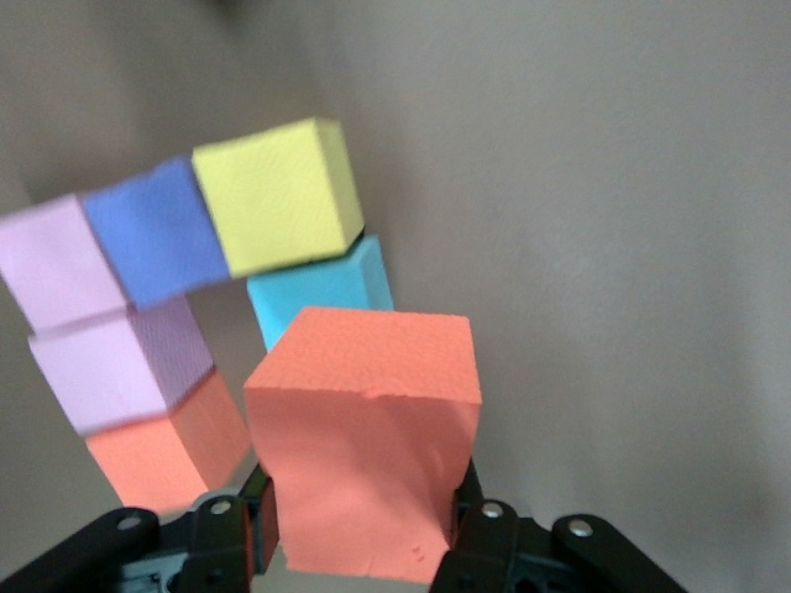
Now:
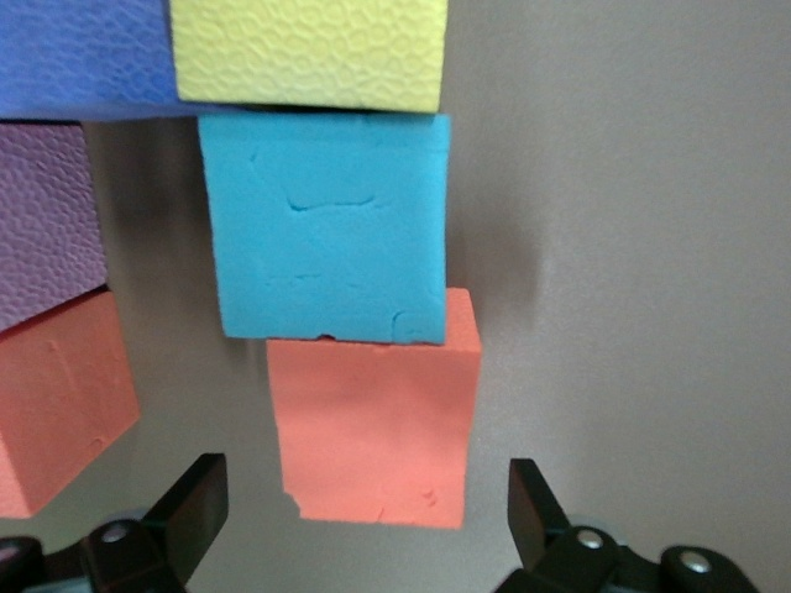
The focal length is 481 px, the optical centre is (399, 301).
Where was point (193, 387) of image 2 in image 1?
hidden
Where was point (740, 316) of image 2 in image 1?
[591, 279]
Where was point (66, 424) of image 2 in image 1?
[215, 448]
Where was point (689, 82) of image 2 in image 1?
[501, 160]
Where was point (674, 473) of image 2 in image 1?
[593, 389]
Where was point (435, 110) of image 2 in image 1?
[346, 244]
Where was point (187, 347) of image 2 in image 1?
hidden
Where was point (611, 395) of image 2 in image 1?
[531, 350]
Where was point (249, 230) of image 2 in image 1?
[281, 319]
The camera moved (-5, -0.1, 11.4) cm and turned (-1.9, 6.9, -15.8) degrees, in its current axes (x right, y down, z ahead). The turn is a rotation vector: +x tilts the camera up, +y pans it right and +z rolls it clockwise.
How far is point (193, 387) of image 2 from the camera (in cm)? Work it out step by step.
Match in image 1: hidden, so can't triangulate
Depth ≈ 20.6 cm
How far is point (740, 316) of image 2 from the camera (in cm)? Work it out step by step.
Match in image 1: (591, 279)
Lens distortion: small
With the camera's turn undone = (591, 279) rotated by (1.9, -6.9, 15.8) degrees = (528, 308)
Shift in x = 528 − 740 = -212 px
Pixels from centre = 528 − 399 = 129 px
Depth = (focal length × move right − pixels from centre × move ahead) / shift = (481 × (-5) − 129 × 11.4) / (-212) = (-2405 − 1470.6) / (-212) = -3875.6 / (-212) = 18.3 cm
